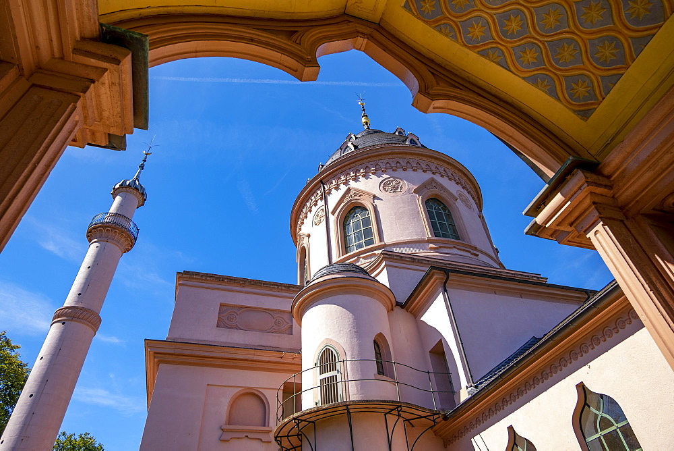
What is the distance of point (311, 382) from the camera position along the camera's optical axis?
11.5 meters

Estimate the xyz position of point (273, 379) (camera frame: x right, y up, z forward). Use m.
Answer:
(-1.93, -4.66, 14.12)

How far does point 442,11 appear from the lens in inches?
174

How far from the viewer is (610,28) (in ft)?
12.7

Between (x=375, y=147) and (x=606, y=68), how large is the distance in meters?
16.4

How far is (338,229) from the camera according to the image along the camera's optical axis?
735 inches

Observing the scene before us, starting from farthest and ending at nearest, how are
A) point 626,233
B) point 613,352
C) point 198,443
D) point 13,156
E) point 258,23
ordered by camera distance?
point 198,443, point 613,352, point 258,23, point 626,233, point 13,156

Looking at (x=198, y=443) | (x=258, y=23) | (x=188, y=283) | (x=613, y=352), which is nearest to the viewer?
(x=258, y=23)

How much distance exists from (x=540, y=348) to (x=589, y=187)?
17.0 feet

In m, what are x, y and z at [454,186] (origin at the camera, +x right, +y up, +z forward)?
(5.04, 1.69, 20.00)

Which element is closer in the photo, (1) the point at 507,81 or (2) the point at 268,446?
(1) the point at 507,81

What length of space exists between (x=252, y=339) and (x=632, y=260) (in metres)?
13.2

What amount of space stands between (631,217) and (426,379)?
929cm

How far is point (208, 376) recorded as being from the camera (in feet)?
44.6

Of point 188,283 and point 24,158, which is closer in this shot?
point 24,158

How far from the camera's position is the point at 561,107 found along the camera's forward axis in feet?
14.4

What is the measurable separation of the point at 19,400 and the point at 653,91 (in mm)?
18928

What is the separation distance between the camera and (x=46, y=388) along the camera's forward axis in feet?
51.2

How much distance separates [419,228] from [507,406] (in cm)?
917

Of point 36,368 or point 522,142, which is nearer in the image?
point 522,142

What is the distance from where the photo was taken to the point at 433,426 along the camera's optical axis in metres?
10.6

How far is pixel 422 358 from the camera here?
41.8 feet

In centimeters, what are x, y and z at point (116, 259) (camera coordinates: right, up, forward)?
(-985, -152, 2080)
